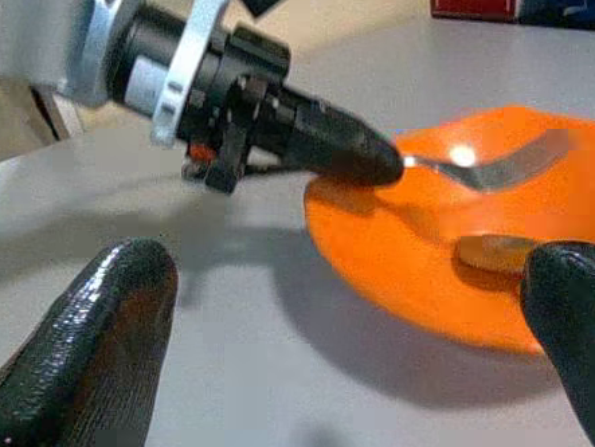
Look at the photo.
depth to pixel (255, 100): 0.228 m.
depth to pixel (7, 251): 0.397 m.
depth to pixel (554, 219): 0.288 m.
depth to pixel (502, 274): 0.271 m.
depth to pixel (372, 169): 0.253 m.
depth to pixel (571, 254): 0.086 m.
